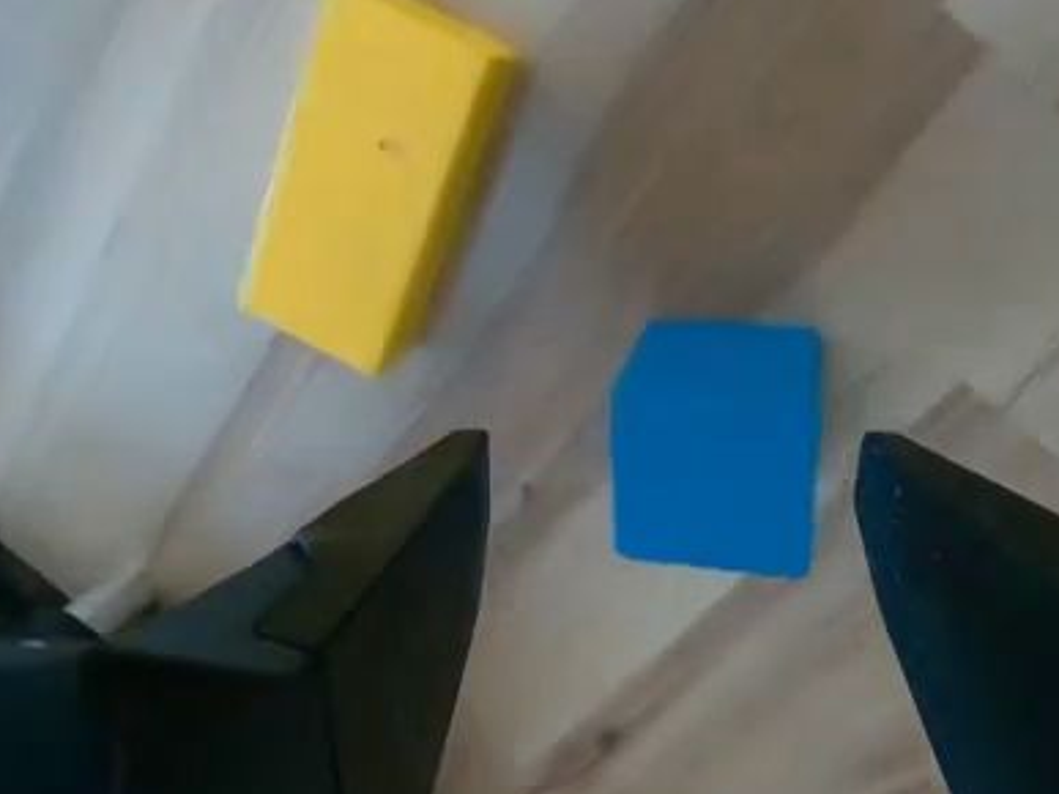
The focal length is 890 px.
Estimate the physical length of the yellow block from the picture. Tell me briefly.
Measured end to end, the yellow block is approximately 6.2 cm.

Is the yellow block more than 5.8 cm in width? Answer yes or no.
No

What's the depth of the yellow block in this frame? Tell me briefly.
The depth of the yellow block is 13.8 cm.

